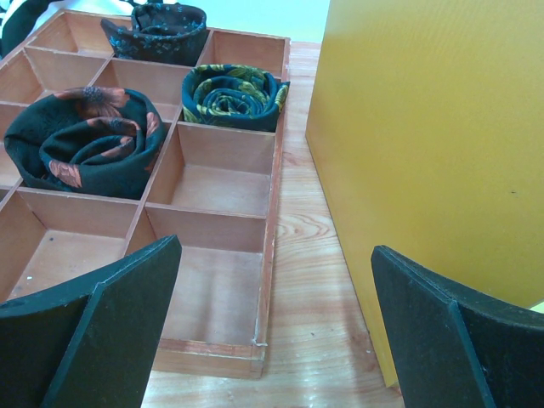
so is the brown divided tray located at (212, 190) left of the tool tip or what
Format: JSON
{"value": true}
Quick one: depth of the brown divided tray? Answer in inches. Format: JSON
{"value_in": 11.3}
